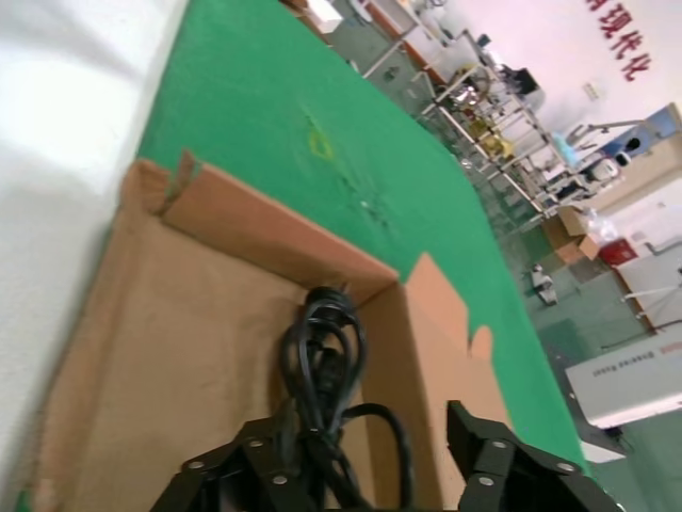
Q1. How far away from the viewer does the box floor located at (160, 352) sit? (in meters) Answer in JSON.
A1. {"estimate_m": 0.216}

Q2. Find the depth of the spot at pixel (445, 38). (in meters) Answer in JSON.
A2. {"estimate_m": 2.646}

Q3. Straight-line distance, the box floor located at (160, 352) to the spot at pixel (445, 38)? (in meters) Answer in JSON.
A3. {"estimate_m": 2.927}

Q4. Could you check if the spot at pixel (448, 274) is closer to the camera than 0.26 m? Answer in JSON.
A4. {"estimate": false}

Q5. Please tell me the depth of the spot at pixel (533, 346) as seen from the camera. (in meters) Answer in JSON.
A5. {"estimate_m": 0.601}

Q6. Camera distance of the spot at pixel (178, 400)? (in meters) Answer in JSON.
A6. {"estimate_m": 0.211}

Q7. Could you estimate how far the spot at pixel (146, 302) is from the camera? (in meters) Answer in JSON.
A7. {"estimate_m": 0.224}

